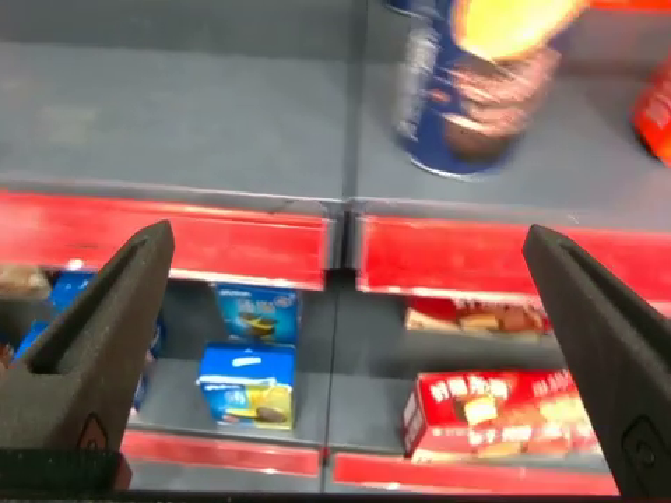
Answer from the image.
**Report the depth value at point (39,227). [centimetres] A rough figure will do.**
23

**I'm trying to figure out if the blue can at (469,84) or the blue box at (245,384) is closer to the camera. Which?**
blue can

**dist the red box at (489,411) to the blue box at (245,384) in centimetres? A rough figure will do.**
25

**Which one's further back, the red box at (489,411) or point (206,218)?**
red box at (489,411)

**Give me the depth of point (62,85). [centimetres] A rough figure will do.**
28

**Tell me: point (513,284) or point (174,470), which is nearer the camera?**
point (513,284)

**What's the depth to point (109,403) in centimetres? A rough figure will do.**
8

